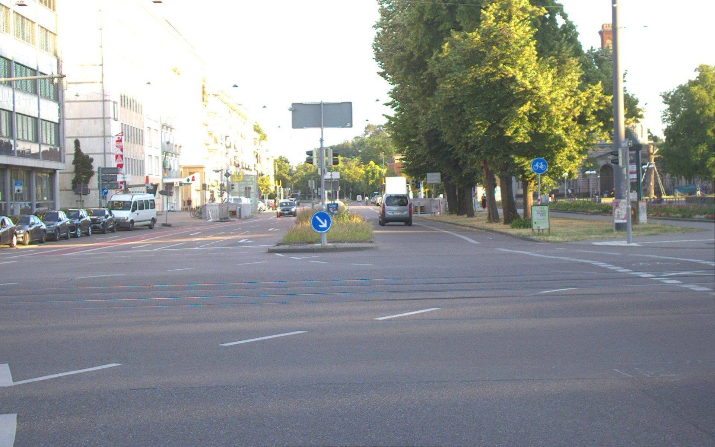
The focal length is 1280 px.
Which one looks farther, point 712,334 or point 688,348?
point 712,334

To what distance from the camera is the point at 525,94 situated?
54.4m

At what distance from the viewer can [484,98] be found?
5903 centimetres

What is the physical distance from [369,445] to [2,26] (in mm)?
73782

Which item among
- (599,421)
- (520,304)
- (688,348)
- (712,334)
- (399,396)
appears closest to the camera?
(599,421)

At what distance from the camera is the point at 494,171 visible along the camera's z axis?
70.2 meters

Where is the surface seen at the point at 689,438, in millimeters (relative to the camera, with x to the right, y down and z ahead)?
(2177, 1419, 8313)

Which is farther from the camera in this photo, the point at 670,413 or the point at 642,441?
the point at 670,413

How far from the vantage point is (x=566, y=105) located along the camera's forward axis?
170 feet

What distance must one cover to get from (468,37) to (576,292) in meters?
38.9

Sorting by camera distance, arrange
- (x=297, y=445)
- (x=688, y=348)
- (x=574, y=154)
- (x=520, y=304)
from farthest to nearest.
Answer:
(x=574, y=154) > (x=520, y=304) > (x=688, y=348) > (x=297, y=445)

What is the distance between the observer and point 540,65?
53403 millimetres

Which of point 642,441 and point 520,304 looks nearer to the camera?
point 642,441

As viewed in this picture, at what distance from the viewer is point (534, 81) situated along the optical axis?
170 feet

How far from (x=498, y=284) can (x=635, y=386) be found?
33.5 feet

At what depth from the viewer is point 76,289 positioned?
867 inches

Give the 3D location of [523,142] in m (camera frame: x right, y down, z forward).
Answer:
(7.10, -3.22, 53.97)

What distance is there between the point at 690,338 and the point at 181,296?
8.93 metres

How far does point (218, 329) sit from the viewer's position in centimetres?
1476

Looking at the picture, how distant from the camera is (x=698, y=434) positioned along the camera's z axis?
845 cm

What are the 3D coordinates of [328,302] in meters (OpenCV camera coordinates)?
(-0.38, 1.20, 18.49)

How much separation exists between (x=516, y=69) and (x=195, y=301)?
36.0m

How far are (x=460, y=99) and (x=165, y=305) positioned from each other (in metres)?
42.2
